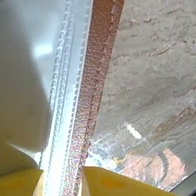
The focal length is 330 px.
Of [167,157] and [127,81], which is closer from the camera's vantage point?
[127,81]

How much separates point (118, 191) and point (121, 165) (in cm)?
8.4

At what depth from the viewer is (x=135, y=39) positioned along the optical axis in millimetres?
107

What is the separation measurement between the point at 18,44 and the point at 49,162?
0.152ft

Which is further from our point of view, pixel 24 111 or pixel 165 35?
pixel 165 35

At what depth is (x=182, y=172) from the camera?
9.30 inches

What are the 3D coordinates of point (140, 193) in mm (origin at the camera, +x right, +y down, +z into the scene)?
(9, 21, 76)

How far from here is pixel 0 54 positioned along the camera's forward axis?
2.56 inches

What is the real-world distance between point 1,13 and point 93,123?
0.183 ft

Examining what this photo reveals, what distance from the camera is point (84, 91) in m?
0.09

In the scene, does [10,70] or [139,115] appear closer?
[10,70]

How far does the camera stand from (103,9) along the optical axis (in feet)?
0.26

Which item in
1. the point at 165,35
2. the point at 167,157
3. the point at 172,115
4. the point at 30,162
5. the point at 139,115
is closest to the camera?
the point at 30,162

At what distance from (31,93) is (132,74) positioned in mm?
50

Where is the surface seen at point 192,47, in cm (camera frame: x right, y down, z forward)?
(3.8, -2.1, 13.8)

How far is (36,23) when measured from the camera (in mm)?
66

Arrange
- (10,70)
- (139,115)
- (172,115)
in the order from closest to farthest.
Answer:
(10,70), (139,115), (172,115)

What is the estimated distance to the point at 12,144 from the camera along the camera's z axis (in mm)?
84

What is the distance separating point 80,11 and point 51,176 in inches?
2.27

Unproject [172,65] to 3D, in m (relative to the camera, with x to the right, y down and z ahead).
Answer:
(0.029, -0.013, 0.135)

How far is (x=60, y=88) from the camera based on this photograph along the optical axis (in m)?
0.08

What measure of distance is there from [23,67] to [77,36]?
1.5 centimetres

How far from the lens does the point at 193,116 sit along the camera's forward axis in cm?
18.6
